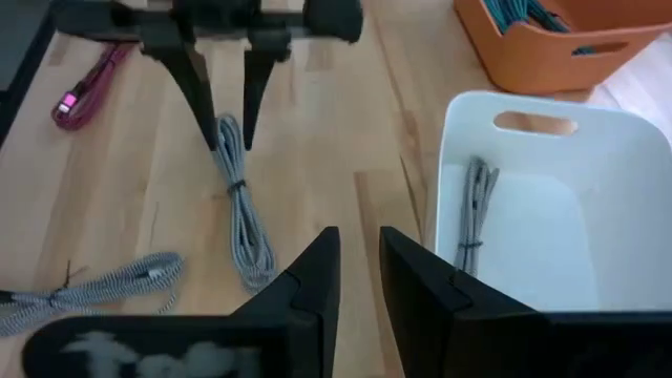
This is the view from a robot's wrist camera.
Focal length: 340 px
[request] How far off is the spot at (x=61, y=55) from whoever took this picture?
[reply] About 37.2 centimeters from the camera.
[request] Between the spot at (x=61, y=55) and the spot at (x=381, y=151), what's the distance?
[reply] It's about 36.6 centimeters.
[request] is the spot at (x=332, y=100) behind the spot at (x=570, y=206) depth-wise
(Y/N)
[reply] Y
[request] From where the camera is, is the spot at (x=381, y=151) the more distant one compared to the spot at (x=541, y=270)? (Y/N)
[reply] Y
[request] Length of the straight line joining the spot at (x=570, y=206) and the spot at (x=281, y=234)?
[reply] I get 23.2 centimeters.
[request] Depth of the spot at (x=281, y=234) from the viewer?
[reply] 26.8 centimeters from the camera.
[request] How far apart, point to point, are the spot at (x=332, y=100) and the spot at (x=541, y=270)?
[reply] Just about 22.9 centimeters.
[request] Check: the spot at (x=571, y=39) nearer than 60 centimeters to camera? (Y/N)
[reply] Y
